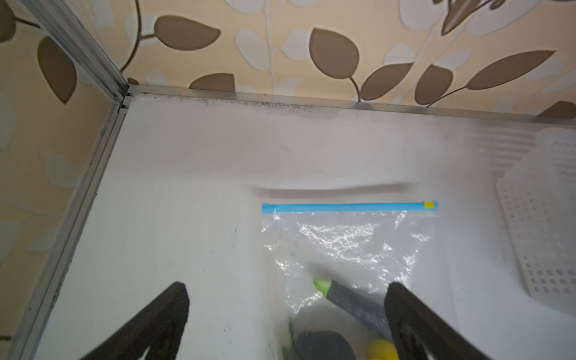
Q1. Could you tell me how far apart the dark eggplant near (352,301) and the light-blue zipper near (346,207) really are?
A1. 0.119m

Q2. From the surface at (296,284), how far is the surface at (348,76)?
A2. 0.365m

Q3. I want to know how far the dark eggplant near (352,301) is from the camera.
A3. 0.272m

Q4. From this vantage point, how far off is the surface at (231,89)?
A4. 0.428m

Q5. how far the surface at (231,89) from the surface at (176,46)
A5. 0.116m

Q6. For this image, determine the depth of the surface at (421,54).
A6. 0.352m

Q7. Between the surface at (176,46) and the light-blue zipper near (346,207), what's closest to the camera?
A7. The light-blue zipper near (346,207)

